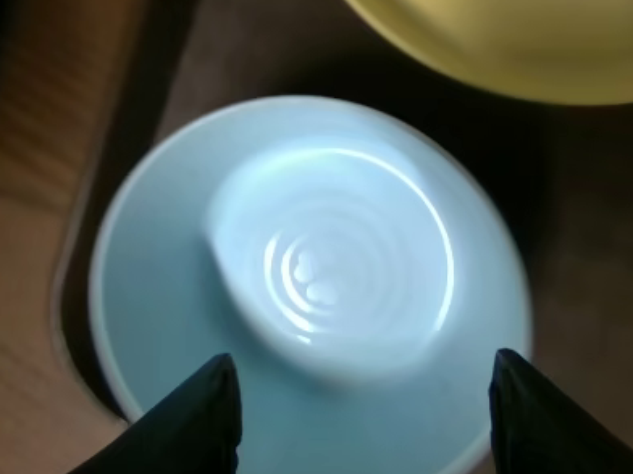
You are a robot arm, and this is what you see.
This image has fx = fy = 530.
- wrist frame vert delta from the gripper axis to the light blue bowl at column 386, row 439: Down 5.6 centimetres.
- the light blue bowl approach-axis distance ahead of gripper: 4.0 centimetres.
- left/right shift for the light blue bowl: Right 0.9 centimetres.
